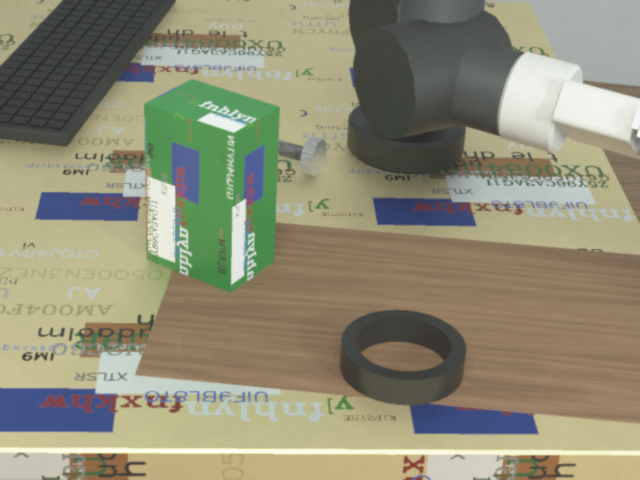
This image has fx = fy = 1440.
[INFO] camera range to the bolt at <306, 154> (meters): 1.4
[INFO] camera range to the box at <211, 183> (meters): 1.2
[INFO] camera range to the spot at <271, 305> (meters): 1.2
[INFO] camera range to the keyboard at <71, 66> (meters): 1.6
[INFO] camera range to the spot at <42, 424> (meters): 1.1
